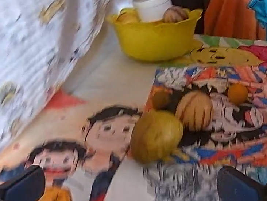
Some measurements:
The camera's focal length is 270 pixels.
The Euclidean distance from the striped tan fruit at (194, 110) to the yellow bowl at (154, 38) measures twenty-five centimetres.
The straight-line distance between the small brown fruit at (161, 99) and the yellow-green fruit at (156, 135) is thirteen centimetres.
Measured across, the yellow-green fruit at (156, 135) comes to five centimetres.
